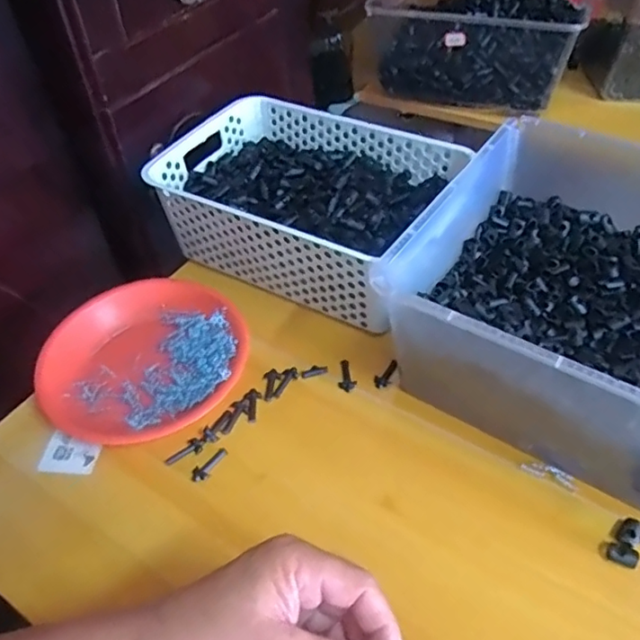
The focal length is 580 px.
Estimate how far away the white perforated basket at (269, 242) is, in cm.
64.0
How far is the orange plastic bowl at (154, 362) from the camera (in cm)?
55.8
